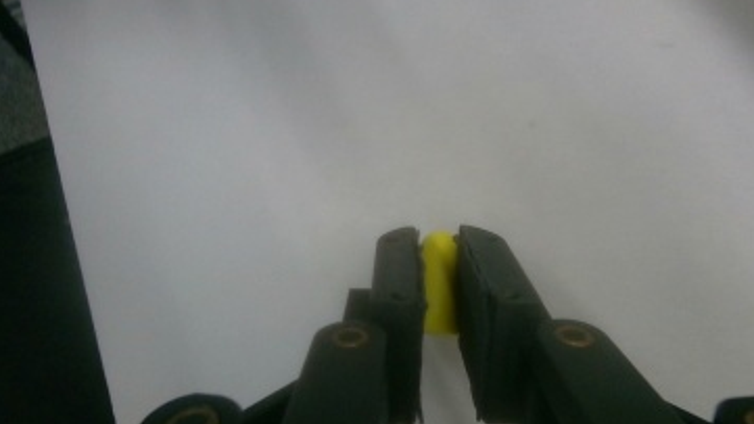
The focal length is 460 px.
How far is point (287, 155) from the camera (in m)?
0.14
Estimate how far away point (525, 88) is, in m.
0.15
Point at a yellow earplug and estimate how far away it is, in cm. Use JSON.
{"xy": [437, 245], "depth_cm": 9.2}
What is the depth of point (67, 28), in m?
0.17
